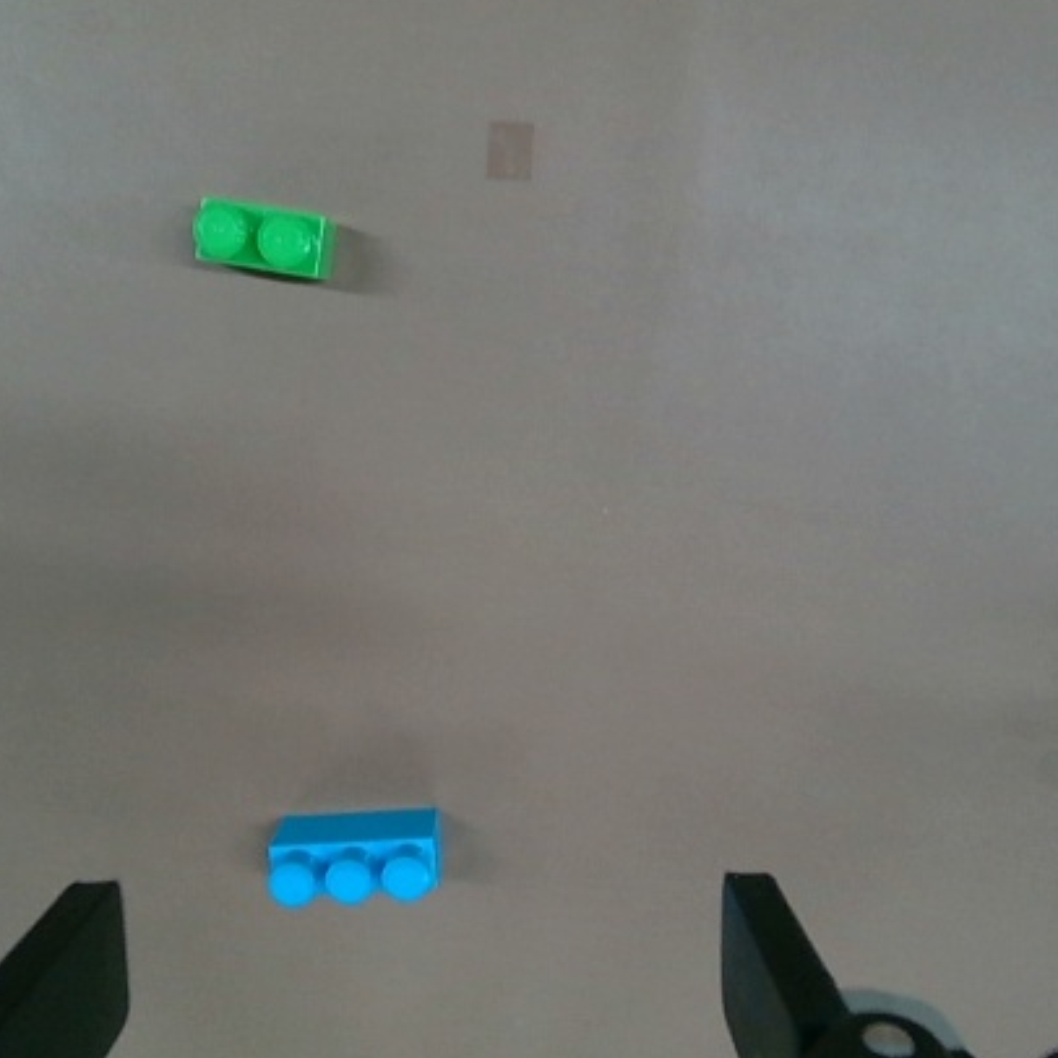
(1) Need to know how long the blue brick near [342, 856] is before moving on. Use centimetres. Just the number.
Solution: 10.0
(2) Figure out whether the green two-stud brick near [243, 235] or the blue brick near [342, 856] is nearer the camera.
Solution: green two-stud brick
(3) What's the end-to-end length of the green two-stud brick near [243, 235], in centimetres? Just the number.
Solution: 6.9
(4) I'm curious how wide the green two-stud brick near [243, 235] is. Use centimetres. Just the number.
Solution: 3.1
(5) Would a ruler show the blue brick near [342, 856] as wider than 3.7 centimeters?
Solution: yes
